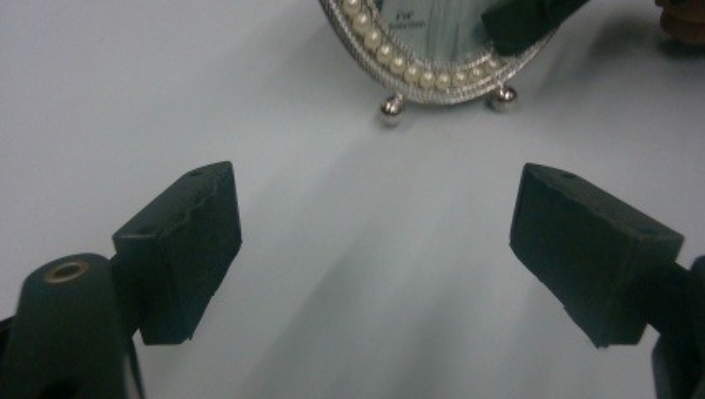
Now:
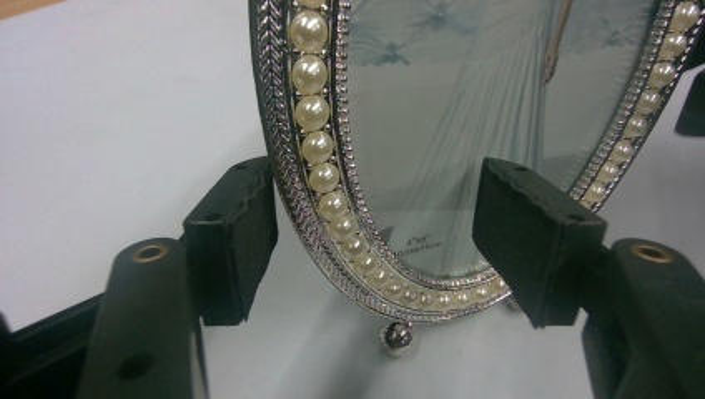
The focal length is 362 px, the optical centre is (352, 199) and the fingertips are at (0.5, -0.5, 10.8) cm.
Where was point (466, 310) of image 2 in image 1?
[446, 90]
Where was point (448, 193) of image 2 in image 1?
out of view
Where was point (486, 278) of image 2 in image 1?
[464, 67]
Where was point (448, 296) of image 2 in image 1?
[431, 74]
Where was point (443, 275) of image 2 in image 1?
[428, 56]
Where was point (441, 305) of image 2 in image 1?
[424, 80]
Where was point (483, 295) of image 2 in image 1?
[461, 80]
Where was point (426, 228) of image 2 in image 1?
[411, 4]
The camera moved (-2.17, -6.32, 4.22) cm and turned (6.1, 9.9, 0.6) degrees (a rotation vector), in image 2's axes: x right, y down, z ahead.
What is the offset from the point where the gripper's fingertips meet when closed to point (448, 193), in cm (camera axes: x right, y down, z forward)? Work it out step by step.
Same point in image 1: out of view, so can't triangulate
Estimated depth ≈ 10.6 cm
Right of the camera = (x - centre x) * depth / focal length = (448 - 352) * 10.6 / 362 = 2.8 cm
Down from the camera = (y - centre y) * depth / focal length = (193 - 199) * 10.6 / 362 = -0.2 cm
Offset = (right, down, depth) - fingertips = (2.8, -0.2, 10.6) - (0.5, -0.5, 10.8) = (2.3, 0.3, -0.2) cm
Is that point where the fingertips would close? maybe
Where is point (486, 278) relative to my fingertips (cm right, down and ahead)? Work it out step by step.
Same point in image 1: (464, 67)
Lens distortion: small
Corrected for the turn = (464, 67) rotated by (-6.1, -9.9, -0.6) degrees = (395, 112)
Parallax in y = 112 - 278 = -166 px
Pixels from centre = 112 - 199 = -87 px
Depth = (focal length * move down - pixels from centre * move ahead) / parallax = (362 * (-6.32) - (-87) * 4.22) / (-166) = (-2287.84 - (-367.14)) / (-166) = -1920.7 / (-166) = 11.6 cm
Right of the camera = (x - centre x) * depth / focal length = (486 - 352) * 11.6 / 362 = 4.3 cm
Down from the camera = (y - centre y) * depth / focal length = (278 - 199) * 11.6 / 362 = 2.5 cm
Offset = (right, down, depth) - fingertips = (4.3, 2.5, 11.6) - (0.5, -0.5, 10.8) = (3.8, 3.0, 0.8) cm
Is that point where the fingertips would close? no
